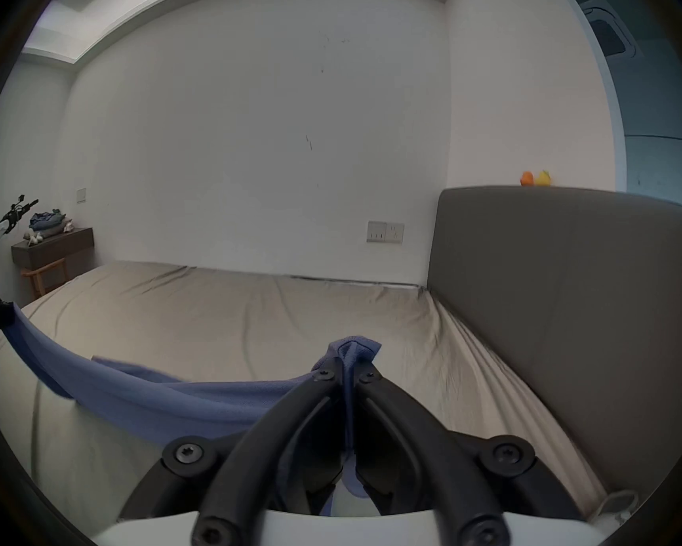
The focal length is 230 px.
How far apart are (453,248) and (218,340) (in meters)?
0.880

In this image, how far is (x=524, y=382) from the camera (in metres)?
0.393

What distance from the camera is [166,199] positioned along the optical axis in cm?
91.5

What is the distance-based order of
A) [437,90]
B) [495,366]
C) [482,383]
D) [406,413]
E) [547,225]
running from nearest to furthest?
[406,413] < [547,225] < [482,383] < [495,366] < [437,90]

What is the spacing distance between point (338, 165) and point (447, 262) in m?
0.636

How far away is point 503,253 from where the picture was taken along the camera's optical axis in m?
0.528

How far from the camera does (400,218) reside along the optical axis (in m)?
1.016

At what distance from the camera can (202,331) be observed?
0.566m

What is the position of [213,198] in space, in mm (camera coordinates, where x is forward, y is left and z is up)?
(941, 620, 354)

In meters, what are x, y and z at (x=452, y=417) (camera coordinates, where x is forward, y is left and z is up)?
(0.357, -0.220, -0.294)

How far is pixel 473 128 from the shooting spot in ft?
2.295

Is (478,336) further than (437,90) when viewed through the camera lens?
No

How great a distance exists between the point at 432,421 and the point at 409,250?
1.066 m

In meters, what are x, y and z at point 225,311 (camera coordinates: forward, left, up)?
(0.698, 0.395, -0.132)

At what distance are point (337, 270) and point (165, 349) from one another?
80.1 centimetres

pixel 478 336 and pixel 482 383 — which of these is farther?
pixel 478 336

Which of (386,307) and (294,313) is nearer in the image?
(294,313)

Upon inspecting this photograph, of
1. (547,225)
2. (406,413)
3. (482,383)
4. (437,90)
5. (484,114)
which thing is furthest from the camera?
(437,90)

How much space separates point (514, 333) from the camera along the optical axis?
46.1 centimetres

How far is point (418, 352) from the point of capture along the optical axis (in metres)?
0.575

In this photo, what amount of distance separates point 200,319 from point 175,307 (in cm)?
14.7

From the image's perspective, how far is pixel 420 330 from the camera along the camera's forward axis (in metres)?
0.690

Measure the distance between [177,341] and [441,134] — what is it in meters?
1.332
